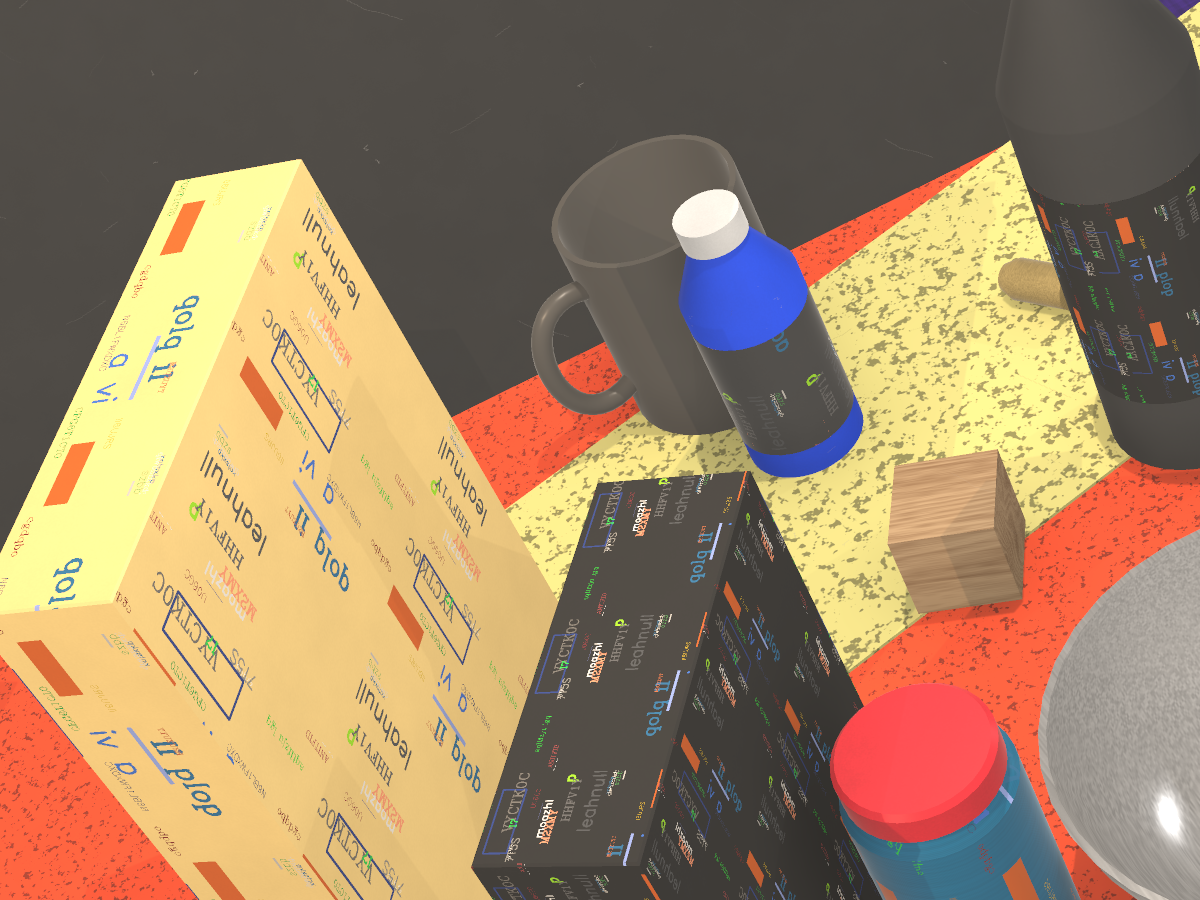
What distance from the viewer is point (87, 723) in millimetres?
838

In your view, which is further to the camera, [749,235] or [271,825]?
[749,235]

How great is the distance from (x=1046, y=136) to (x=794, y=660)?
0.754 feet

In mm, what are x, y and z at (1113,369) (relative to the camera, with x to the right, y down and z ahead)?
(210, -33, 1063)

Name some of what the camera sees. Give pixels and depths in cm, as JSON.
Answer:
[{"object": "box", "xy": [678, 716], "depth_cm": 80.8}, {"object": "block", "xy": [957, 532], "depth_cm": 105.0}]

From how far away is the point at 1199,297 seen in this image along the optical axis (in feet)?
3.365

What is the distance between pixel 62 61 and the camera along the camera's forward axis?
1.506 metres

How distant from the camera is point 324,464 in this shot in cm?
91.3

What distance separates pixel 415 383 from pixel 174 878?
0.959 ft

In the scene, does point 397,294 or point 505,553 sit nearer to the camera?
point 505,553

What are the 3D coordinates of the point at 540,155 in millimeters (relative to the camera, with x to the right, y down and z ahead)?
(-37, -184, 1627)

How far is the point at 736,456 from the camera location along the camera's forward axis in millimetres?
1198

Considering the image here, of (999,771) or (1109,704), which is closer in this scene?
(999,771)

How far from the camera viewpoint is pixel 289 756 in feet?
2.855

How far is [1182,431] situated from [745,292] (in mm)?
191

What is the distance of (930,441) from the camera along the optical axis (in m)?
1.157

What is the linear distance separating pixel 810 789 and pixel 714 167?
388 millimetres

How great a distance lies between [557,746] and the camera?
818mm
